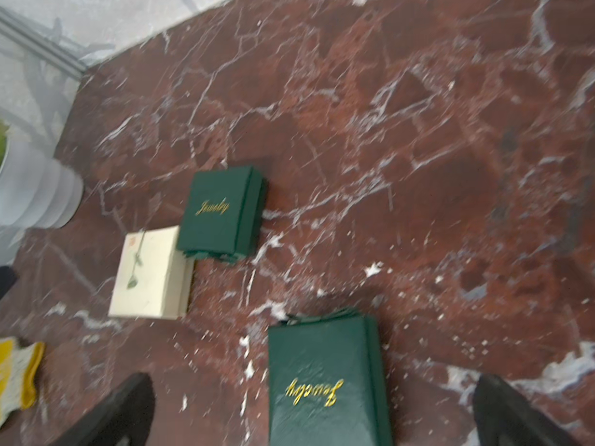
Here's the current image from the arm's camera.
Q1. What's the depth of the scripted green box at x=220, y=228 in this frame?
A: 84 mm
B: 165 mm
C: 43 mm
D: 325 mm
A1. D

Q2. Which way should I jog the tool to line it up with the scripted green box at x=220, y=228, left or right?
A: right
B: left
A2. B

